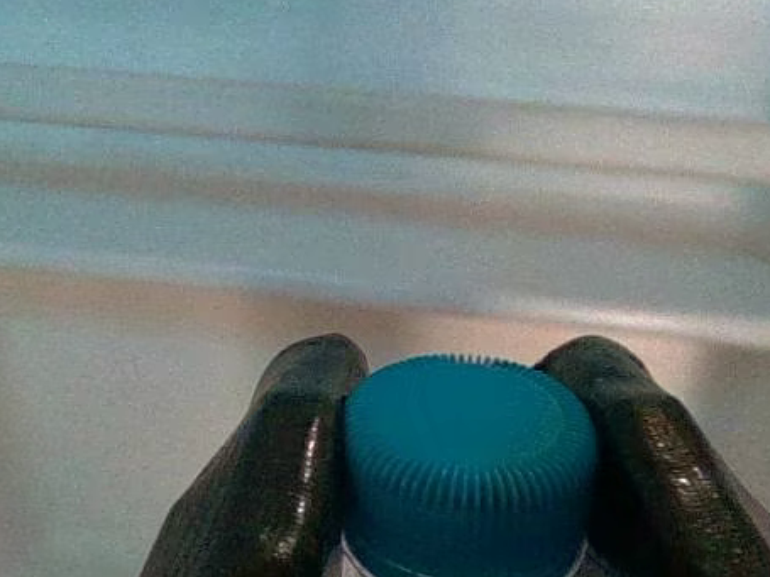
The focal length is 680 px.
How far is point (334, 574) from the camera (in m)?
0.068
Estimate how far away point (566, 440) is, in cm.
7.2
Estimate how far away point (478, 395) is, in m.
0.078
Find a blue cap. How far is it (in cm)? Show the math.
Position in the image: (469, 449)
Edges: (349, 482), (589, 482)
Size in pixels = 589 - 349 = 240 px
Physical size ≈ 2.5 cm
Distance from the camera = focal length · physical size / size in pixels = 680 · 2.5 / 240 = 7.1 cm
